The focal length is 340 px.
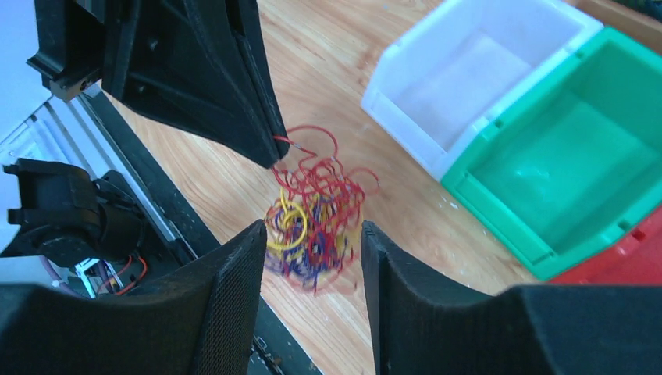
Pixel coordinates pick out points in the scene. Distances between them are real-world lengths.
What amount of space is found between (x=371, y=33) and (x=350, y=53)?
0.120 feet

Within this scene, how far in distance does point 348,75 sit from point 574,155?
0.26 m

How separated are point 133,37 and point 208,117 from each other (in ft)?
0.16

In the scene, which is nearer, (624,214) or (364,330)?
(624,214)

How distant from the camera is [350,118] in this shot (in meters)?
0.40

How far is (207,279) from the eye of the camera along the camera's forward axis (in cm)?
8.1

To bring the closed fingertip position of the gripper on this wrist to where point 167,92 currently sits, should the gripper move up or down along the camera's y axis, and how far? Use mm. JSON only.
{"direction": "up", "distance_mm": 65}

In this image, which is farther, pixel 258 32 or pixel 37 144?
pixel 37 144

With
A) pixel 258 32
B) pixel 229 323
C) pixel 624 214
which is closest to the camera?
pixel 229 323

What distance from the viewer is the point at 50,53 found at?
0.13m

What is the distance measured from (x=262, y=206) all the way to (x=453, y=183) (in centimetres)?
21.2

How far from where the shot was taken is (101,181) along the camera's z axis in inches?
17.28

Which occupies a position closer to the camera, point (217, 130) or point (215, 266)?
point (215, 266)

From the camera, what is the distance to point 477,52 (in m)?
0.38

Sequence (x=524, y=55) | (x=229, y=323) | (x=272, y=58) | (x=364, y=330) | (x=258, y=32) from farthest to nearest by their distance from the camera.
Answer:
(x=272, y=58) → (x=524, y=55) → (x=364, y=330) → (x=258, y=32) → (x=229, y=323)

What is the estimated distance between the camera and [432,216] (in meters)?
0.34

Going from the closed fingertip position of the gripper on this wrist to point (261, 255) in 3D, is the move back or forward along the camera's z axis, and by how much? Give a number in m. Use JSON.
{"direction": "back", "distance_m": 0.018}

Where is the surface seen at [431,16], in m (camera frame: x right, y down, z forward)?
(0.100, -0.164, 0.324)

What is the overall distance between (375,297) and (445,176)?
9.38 inches

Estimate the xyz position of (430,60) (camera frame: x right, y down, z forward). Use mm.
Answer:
(114, -138, 370)

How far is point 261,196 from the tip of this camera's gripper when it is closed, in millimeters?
259

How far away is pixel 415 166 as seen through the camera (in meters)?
0.36

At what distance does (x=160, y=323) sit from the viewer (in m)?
0.05

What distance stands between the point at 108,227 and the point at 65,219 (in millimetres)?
64

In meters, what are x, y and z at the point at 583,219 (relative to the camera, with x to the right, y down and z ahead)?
(0.237, 0.032, 0.308)

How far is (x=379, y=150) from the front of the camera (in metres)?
0.38

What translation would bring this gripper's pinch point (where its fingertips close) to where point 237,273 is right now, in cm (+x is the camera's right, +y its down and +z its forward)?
(-2.0, 0.6, -5.3)
